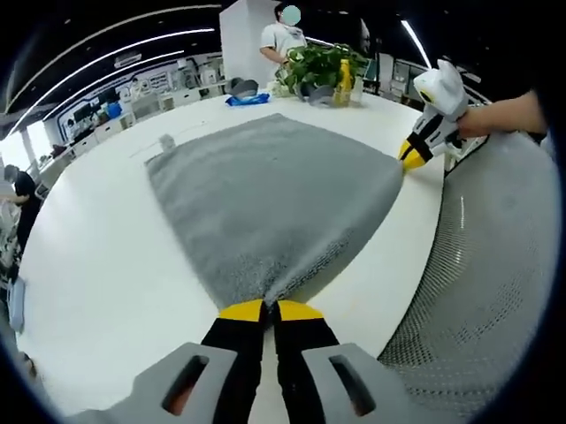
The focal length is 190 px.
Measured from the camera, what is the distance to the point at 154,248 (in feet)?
0.513

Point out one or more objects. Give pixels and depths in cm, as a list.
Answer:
- grey towel [265,195]: 20.1 cm

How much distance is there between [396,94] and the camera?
5071 mm

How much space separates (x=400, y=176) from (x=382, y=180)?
49 millimetres

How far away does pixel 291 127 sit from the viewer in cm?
37.1

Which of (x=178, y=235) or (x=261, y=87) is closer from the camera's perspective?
(x=178, y=235)

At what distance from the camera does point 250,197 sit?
7.82 inches

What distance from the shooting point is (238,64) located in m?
2.547

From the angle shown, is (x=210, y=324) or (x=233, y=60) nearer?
(x=210, y=324)

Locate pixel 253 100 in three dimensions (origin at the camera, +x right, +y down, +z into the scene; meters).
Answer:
(-0.094, -0.448, 0.632)

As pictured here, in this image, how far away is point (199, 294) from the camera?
12.6cm

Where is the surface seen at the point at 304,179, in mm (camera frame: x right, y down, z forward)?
(33, -43, 225)

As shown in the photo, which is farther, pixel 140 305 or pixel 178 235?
pixel 178 235

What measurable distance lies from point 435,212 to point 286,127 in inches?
12.83

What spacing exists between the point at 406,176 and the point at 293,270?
0.837 feet

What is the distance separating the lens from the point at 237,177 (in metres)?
0.231

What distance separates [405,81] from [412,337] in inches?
331.91

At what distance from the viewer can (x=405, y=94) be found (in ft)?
15.954
